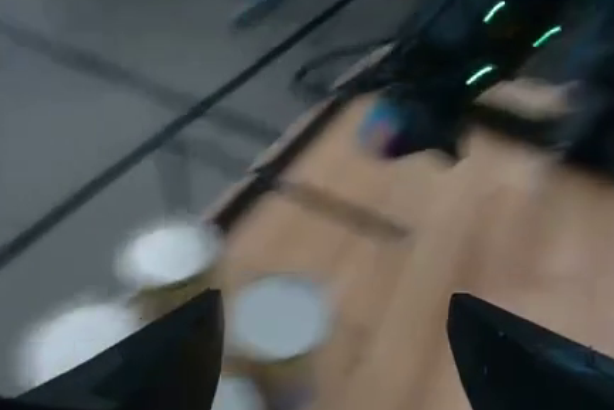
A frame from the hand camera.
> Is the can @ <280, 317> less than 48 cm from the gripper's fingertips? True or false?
True
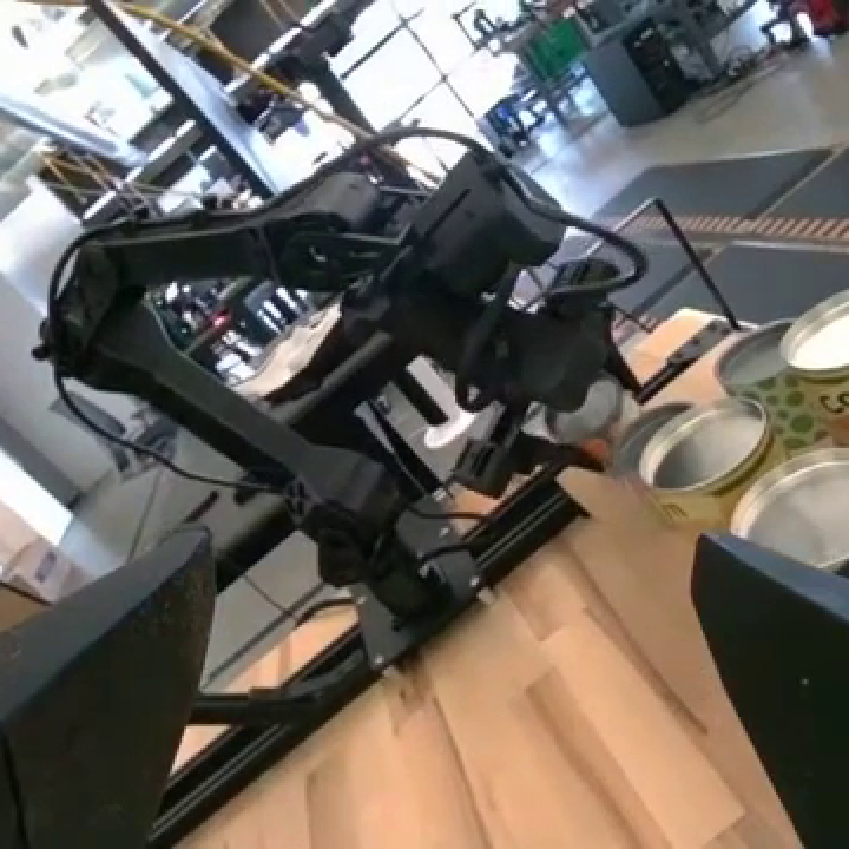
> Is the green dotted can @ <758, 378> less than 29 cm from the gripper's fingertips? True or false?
False
